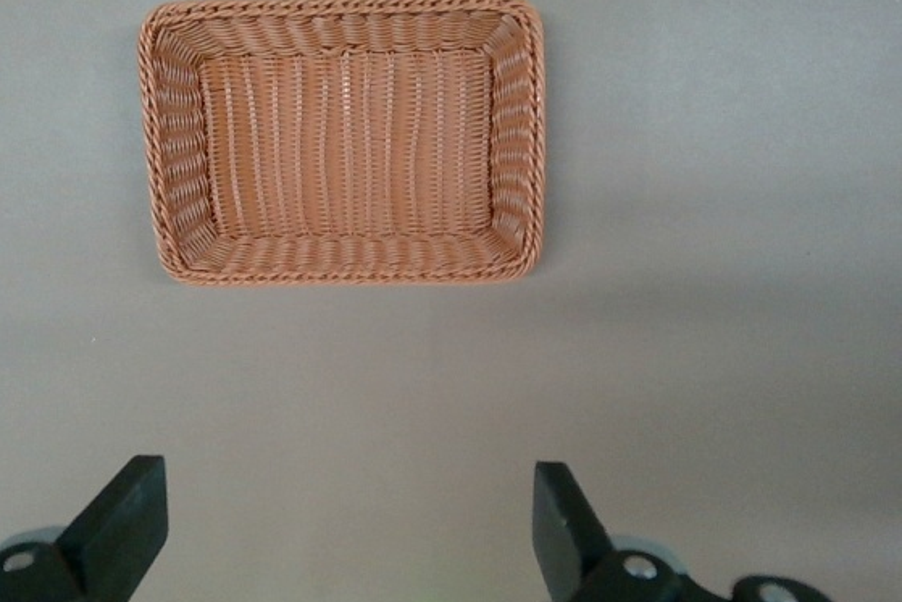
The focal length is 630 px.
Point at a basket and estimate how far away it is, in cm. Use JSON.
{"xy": [350, 139], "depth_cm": 59.3}
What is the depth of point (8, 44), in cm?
58.6
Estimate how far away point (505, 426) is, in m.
0.64
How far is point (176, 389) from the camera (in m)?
0.65
